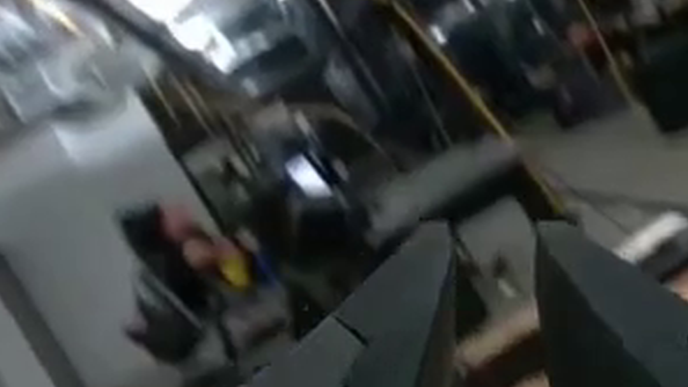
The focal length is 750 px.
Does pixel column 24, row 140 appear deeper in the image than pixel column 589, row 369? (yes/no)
yes
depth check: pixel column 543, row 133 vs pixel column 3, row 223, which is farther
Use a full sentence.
Between pixel column 543, row 133 and pixel column 3, row 223, the object deeper in the scene is pixel column 543, row 133.
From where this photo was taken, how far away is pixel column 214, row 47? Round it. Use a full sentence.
Relative to the camera, pixel column 214, row 47 sits at a depth of 4.5 m.
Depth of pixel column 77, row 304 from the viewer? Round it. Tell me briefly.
The depth of pixel column 77, row 304 is 4.3 m.
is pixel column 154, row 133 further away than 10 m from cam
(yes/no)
no
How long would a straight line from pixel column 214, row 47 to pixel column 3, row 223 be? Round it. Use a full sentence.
The segment joining pixel column 214, row 47 and pixel column 3, row 223 has a length of 1.5 m.
